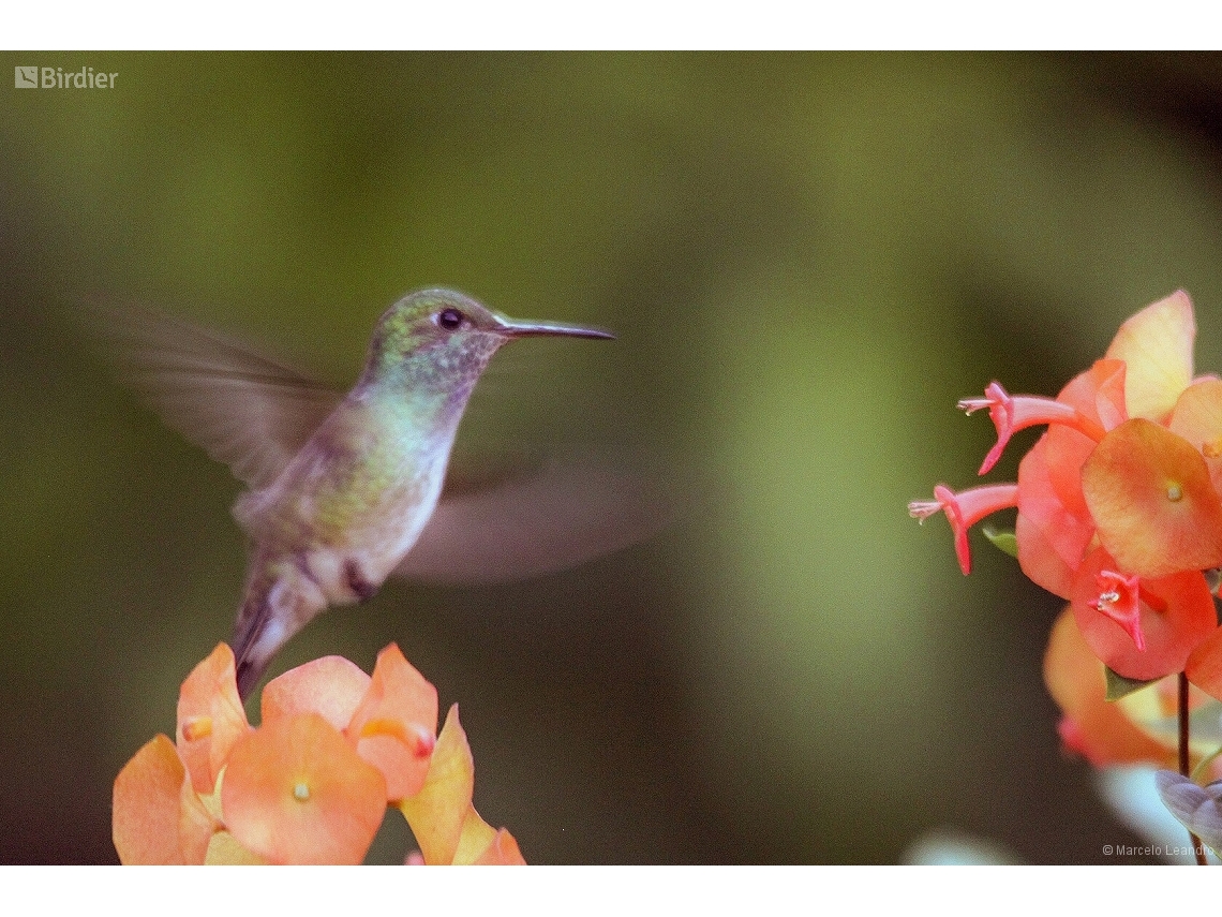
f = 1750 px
Question: What is the distance between the camera and the flower cluster seen at (303, 771)?
A: 0.280 meters B: 0.511 meters
Answer: A

